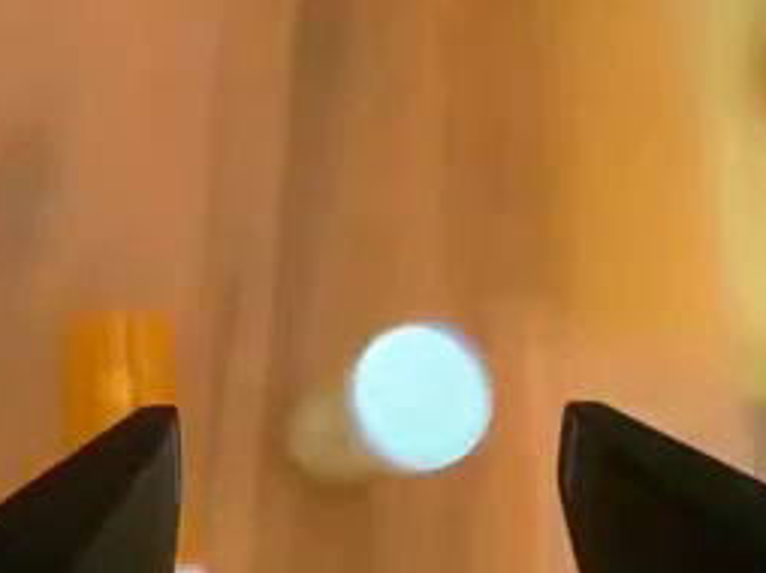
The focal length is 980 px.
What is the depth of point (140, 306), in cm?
22.2
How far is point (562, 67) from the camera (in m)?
0.27
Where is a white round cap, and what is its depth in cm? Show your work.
Position in the image: (423, 384)
Edge pixels: (419, 324), (419, 471)
Size in pixels = 471 - 324 = 147 px
Physical size ~ 2.5 cm
Distance from the camera = focal length * physical size / size in pixels = 980 * 2.5 / 147 = 16.7 cm
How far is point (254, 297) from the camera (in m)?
0.23
